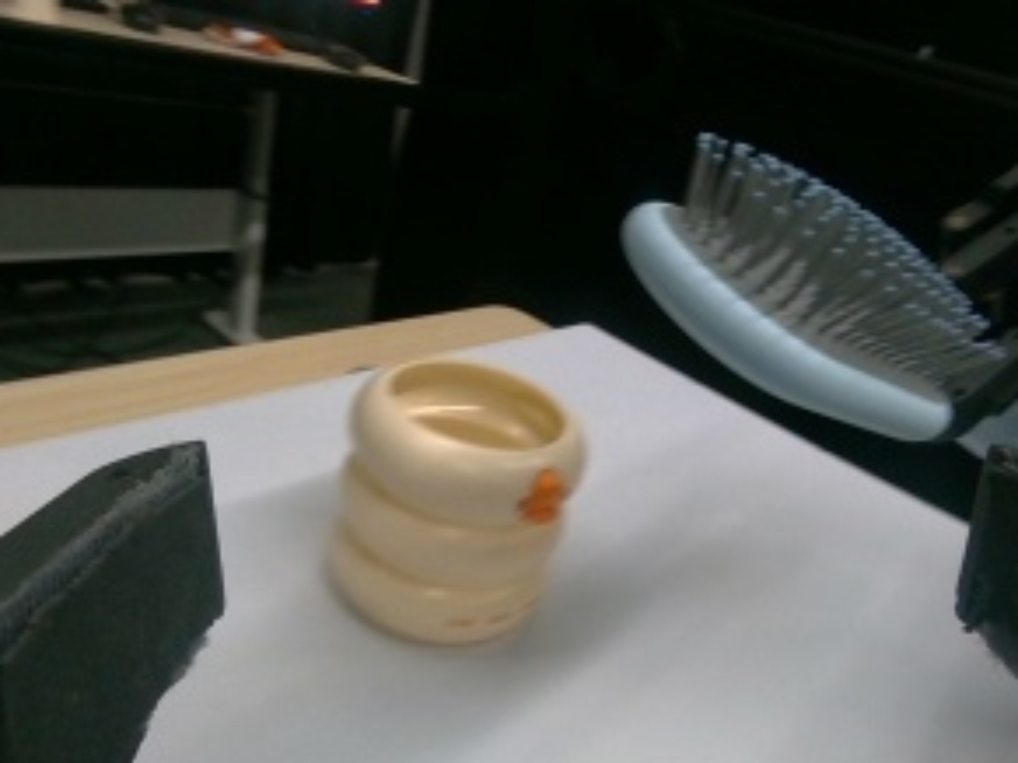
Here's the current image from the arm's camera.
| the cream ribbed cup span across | 97 mm |
